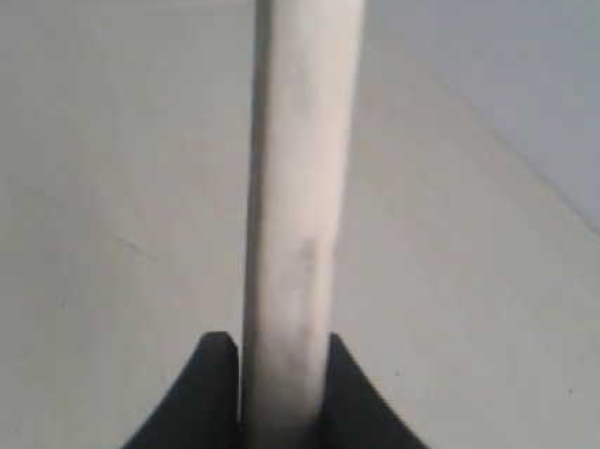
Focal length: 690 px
[request] Quick one: depth of pixel (137,138)? Use metres.
[reply] 0.589 m
[request] camera to pixel (263,430) distance pls
Use metres.
[reply] 0.090 m
[request] How far back from the lens is pixel (181,59)? Use metres.
[reply] 0.690 m
[request] Pick the farther one: pixel (183,91) or pixel (134,274).
[reply] pixel (183,91)
